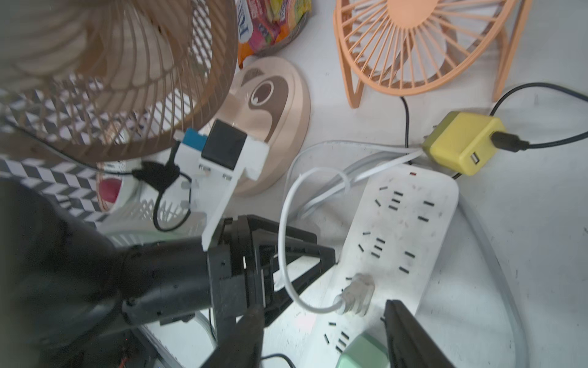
- If the image centre were the origin and the x-axis pointed left, would the yellow adapter's x value be negative or positive? Format: JSON
- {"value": "negative"}
- Which side of the white plug, left or right as the camera sees it, would you poke so that it slides closer to the yellow adapter? Format: JSON
- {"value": "left"}
- If this picture were rotated 90 degrees clockwise, which of the yellow adapter or the white plug would be further left? Format: JSON
- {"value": "the white plug"}
